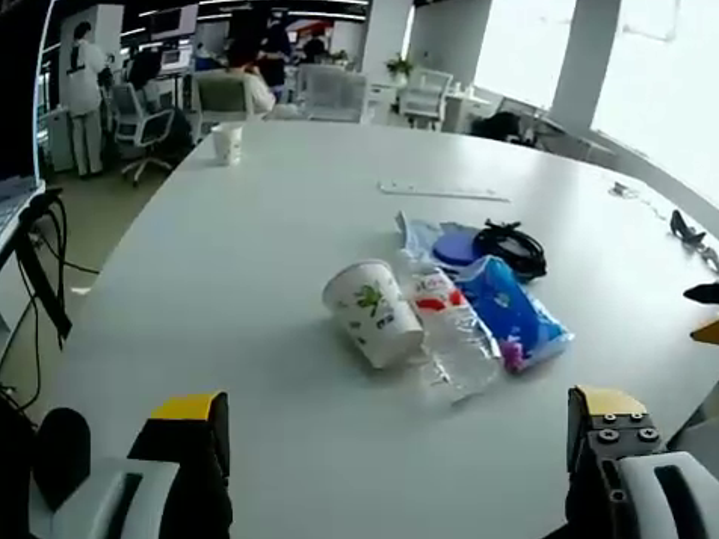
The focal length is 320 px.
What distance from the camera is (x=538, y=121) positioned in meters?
2.384

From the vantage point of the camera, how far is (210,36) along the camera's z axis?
3.791 m

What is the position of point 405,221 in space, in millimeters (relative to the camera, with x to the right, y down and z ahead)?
(64, -67, 441)

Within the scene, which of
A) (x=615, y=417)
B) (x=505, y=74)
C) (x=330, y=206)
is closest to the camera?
(x=615, y=417)

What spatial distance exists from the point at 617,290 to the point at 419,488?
18.31 inches

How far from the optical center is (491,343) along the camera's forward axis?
25.6cm

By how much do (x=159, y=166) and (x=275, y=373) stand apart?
3.117 m

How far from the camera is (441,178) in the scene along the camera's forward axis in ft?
2.251

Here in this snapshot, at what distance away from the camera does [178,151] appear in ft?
8.223

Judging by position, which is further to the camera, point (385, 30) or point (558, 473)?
point (385, 30)

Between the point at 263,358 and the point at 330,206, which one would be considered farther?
the point at 330,206

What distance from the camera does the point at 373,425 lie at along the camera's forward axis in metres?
0.236

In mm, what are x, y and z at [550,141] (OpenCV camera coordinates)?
(1660, -1127, 2280)

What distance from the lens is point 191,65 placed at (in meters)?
2.446

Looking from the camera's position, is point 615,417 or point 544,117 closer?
point 615,417

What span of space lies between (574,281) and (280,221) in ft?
1.530

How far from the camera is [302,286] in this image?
360mm

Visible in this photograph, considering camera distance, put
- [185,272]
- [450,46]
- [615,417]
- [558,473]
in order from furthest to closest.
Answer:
[450,46] → [185,272] → [558,473] → [615,417]

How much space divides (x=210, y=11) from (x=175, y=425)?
5953mm

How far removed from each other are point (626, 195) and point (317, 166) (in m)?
1.203

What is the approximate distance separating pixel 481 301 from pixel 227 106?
2125 millimetres

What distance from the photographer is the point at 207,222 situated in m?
0.444

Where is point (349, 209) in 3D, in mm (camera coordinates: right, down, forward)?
(-16, -98, 516)
